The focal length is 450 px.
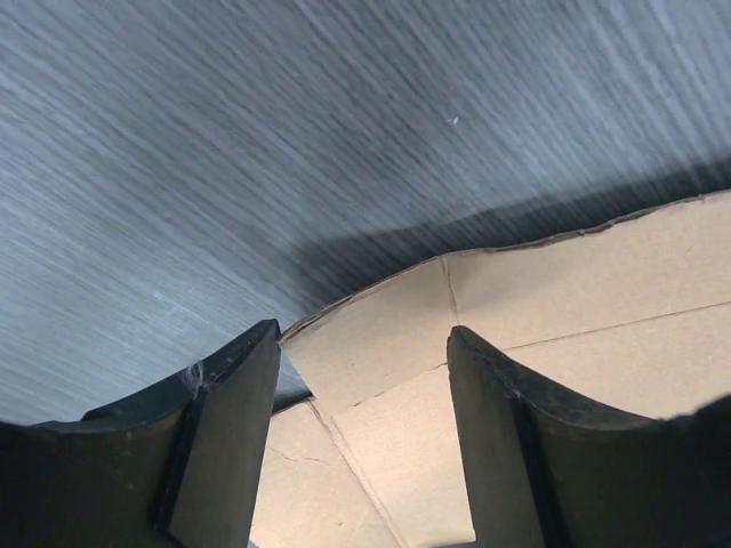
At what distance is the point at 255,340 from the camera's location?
12.2 cm

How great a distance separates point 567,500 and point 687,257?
121 mm

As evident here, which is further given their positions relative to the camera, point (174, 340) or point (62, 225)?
point (174, 340)

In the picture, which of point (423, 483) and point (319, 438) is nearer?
point (319, 438)

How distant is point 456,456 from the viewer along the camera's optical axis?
223 millimetres

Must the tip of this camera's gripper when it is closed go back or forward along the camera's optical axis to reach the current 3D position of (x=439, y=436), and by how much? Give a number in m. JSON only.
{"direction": "forward", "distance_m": 0.062}

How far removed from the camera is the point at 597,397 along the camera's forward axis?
0.20 m

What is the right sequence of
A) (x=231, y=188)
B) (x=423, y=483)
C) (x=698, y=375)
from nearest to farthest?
(x=231, y=188) → (x=698, y=375) → (x=423, y=483)

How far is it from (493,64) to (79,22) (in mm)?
103

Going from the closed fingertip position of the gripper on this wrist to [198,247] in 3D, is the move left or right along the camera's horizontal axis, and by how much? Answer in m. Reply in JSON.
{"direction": "left", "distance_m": 0.053}

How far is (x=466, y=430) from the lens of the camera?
11.9cm

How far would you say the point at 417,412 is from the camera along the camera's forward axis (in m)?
0.20

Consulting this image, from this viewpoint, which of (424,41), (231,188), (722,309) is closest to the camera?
(424,41)

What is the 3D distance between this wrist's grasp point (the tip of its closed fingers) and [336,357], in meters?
0.02

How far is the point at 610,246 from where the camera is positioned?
144mm

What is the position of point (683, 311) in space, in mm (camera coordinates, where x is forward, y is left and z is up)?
(163, -117, -13)

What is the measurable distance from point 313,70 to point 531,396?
9.4 centimetres

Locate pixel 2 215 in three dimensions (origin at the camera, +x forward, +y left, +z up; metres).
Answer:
(0.139, 0.114, 0.019)

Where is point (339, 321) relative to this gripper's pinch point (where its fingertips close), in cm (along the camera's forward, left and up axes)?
(0.7, 0.7, 0.1)

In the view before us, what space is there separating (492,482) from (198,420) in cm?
6.2

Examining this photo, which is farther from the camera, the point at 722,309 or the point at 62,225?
the point at 722,309

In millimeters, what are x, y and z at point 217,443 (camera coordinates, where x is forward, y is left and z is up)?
(87, 29, -33)

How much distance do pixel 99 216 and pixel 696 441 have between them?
0.15 m

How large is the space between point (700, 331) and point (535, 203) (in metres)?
0.09

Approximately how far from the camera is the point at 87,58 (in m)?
0.11

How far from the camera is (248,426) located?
10.9cm

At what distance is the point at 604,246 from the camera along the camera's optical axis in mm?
144
